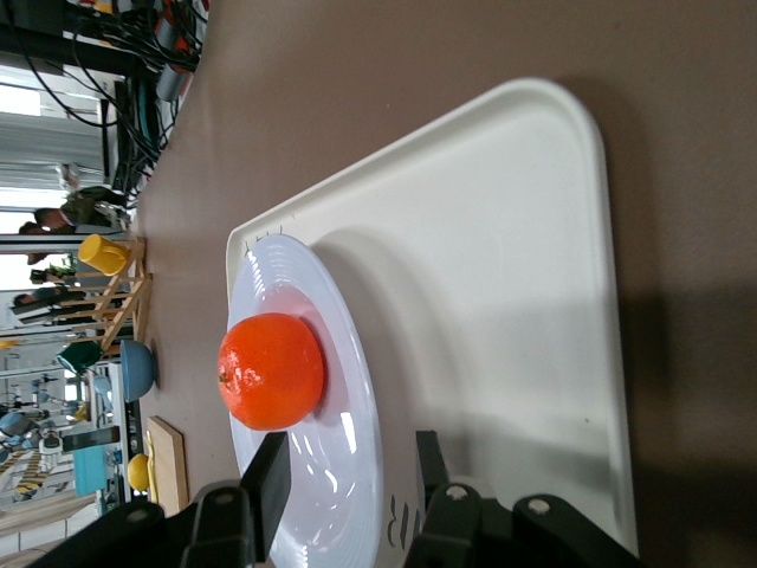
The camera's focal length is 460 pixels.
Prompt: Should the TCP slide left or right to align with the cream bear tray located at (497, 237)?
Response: Right

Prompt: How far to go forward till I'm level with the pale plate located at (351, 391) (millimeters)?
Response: 62mm

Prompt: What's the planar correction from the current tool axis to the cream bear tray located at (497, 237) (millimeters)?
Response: 56mm right / 76mm up

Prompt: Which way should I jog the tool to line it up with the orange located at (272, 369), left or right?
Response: Left

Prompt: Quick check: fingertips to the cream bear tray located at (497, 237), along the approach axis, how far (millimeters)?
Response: 24mm

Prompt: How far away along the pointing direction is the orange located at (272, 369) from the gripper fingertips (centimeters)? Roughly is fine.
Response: 11cm

